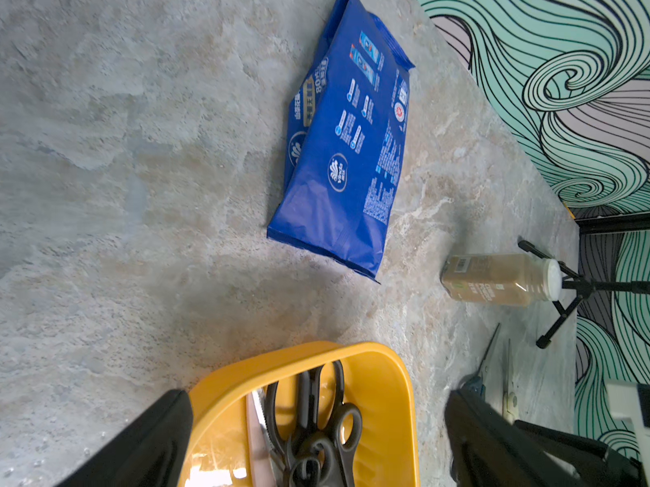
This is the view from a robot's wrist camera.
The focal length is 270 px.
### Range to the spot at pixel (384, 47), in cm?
25.6 centimetres

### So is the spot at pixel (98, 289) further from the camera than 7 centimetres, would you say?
yes

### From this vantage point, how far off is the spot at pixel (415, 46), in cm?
34.4 centimetres

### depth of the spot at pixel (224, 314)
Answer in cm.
18.7 centimetres

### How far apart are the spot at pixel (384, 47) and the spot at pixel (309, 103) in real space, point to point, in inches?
4.1 inches

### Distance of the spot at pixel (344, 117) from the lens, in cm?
21.4 centimetres

